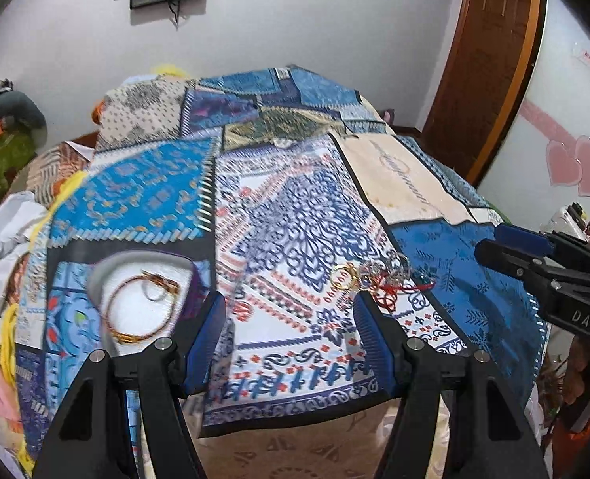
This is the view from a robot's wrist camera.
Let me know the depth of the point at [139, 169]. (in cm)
27.5 cm.

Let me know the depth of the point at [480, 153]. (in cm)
91.6 cm.

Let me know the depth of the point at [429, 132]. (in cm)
179.5 cm.

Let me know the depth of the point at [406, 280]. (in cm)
17.0 cm.

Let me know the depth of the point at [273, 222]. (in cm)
21.1 cm.

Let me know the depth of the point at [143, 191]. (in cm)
25.1 cm.

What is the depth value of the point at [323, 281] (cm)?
16.9 cm.

